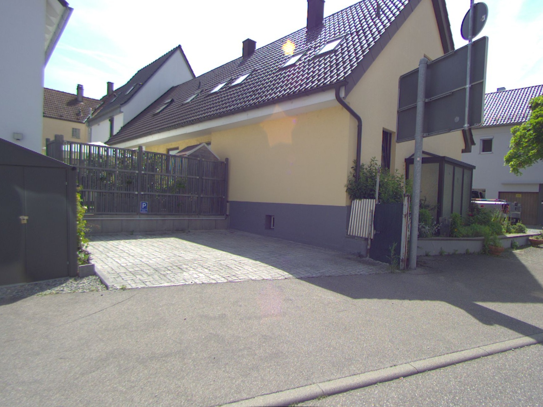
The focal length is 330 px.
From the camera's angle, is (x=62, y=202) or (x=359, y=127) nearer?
(x=62, y=202)

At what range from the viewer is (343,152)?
8.15 m

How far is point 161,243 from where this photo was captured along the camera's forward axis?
26.0 feet

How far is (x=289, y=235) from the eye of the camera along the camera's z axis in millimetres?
9493

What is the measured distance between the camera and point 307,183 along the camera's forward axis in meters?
9.00

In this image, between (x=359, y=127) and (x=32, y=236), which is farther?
(x=359, y=127)

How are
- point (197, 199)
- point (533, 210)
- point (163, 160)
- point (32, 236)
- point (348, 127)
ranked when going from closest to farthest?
1. point (32, 236)
2. point (348, 127)
3. point (163, 160)
4. point (197, 199)
5. point (533, 210)

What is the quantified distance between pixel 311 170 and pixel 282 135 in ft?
5.05

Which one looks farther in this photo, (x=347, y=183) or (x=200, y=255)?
(x=347, y=183)

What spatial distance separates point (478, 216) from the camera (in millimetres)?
10547

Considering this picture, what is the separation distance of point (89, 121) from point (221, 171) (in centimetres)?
1977

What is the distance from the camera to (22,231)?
4835 millimetres

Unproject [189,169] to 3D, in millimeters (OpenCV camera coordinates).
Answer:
(-2626, -1057, 10972)

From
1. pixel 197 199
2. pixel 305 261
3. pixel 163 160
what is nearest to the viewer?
pixel 305 261

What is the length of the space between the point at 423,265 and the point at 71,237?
653cm

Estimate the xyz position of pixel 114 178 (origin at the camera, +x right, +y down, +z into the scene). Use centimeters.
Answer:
(-433, -67, 951)

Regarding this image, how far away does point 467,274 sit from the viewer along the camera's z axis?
6.37 m

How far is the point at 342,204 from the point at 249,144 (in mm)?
4181

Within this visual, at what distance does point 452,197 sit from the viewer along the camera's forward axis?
10295 millimetres

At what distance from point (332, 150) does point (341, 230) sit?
6.43 ft

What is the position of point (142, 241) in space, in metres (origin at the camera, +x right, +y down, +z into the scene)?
(-3.07, 0.87, 8.11)

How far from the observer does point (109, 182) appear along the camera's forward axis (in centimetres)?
948

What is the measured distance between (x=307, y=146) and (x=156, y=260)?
192 inches
